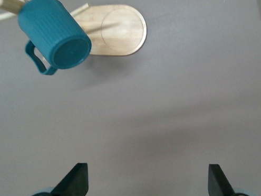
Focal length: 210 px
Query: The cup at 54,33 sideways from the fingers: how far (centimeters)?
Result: left by 15.4 cm
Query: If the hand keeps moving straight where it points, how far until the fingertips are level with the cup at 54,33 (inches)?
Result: 6.2 in
